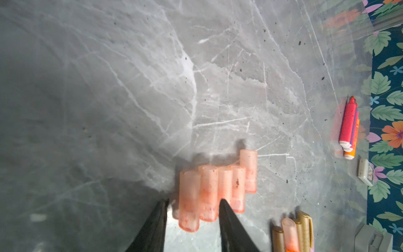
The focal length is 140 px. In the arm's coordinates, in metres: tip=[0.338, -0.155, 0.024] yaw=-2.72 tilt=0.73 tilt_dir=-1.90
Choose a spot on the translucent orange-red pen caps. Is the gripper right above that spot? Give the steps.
Translucent orange-red pen caps: pixel (218, 186)
Going straight down, the gripper lands at: (193, 205)
Gap right in the picture ≈ 0.022 m
Gap up in the picture ≈ 0.009 m
Picture right, in the arm's axes = (cos(yaw), sin(yaw)) = (cos(-2.72), sin(-2.72)) = (-0.912, -0.409)
Picture up, in the arm's axes = (-sin(yaw), cos(yaw)) = (0.409, -0.912)
Move = gap right × picture right + gap up × picture up = 0.022 × (-0.912, -0.409) + 0.009 × (0.409, -0.912) = (-0.016, -0.017) m
Target = tip + move = (0.338, -0.155) + (-0.016, -0.017) = (0.322, -0.172) m
Distance to move = √((-0.016)² + (-0.017)²) = 0.023 m
Lined up (within 0.02 m)? 0.023 ≥ 0.02, so no
